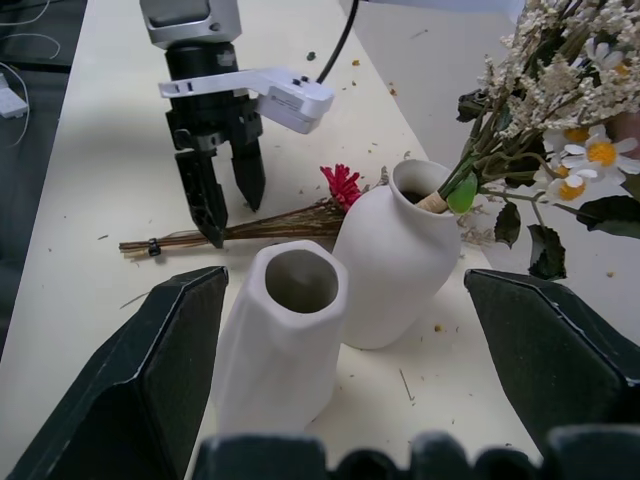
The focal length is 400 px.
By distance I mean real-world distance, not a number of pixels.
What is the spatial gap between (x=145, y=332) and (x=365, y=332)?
0.226 meters

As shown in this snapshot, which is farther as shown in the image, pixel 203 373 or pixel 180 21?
pixel 180 21

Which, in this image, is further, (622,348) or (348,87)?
(348,87)

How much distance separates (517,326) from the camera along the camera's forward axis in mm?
79

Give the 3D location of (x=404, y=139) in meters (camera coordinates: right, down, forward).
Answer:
(0.108, -0.122, 0.481)

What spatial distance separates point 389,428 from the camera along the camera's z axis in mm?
267

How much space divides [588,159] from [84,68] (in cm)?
49.4

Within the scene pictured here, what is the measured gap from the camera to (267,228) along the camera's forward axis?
32.0 centimetres

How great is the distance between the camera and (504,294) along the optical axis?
8.4 centimetres

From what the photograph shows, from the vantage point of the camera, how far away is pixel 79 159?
356 mm

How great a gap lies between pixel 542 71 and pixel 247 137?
19.0 centimetres

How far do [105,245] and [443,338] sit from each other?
279mm

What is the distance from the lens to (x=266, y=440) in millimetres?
49

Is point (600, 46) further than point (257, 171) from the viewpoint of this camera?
No

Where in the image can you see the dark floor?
(30,150)

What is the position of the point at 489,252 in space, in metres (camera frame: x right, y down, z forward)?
(0.171, 0.013, 0.389)

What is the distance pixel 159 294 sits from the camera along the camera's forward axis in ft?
0.240

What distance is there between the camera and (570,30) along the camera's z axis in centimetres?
14.5
